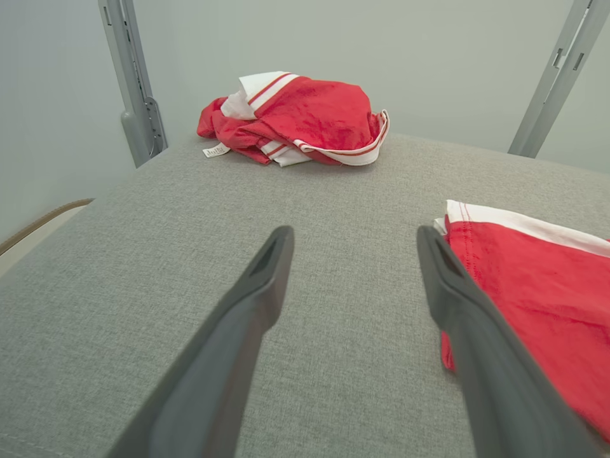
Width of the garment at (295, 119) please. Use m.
About 0.101 m, judging by the image.
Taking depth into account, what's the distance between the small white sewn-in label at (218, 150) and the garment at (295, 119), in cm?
approx 11.0 cm
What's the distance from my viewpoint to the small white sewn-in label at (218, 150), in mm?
385 mm from the camera.
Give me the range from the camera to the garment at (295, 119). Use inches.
The depth is 13.7 in.
